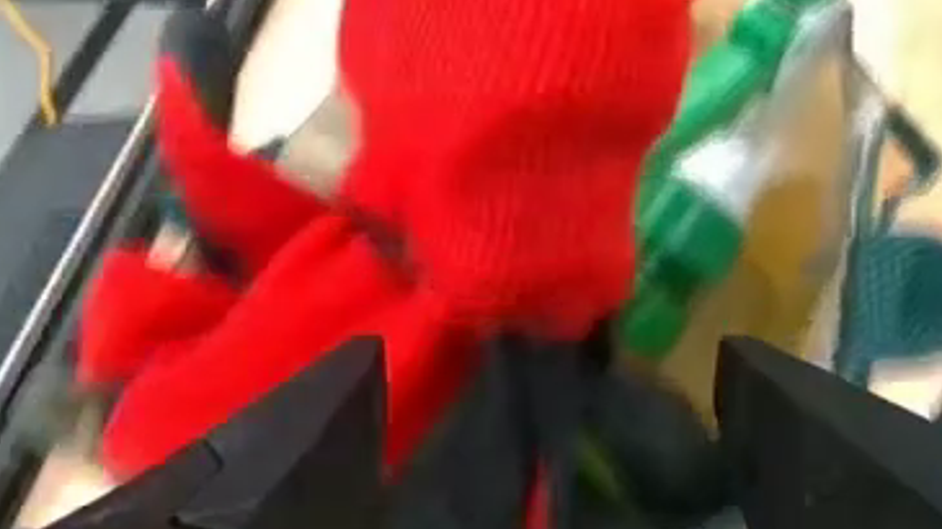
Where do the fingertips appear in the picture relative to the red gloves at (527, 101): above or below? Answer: below
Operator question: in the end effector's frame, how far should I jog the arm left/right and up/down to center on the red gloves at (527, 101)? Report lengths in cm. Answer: left: 0.4, then up: 3.5
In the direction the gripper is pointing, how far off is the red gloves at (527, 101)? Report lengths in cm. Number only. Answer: 0.8
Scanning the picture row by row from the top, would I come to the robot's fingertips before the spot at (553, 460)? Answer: yes
